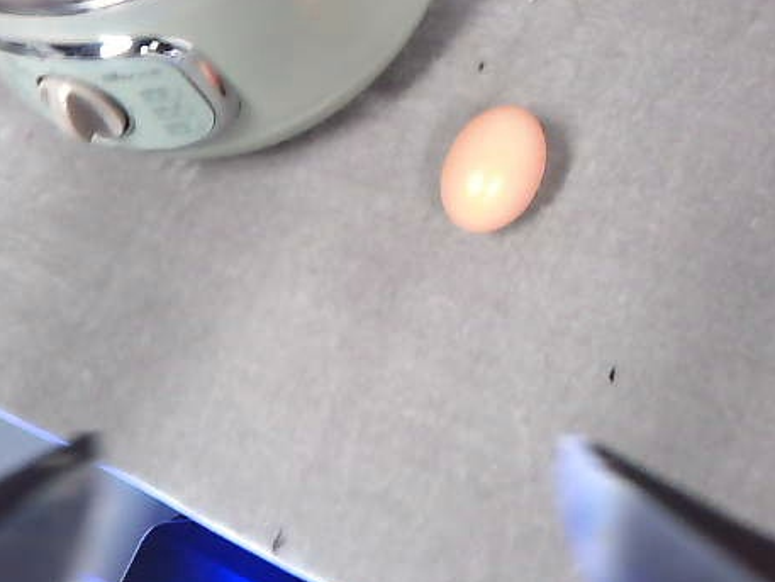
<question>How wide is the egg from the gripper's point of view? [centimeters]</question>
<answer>4 cm</answer>
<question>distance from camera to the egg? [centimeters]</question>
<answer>33 cm</answer>
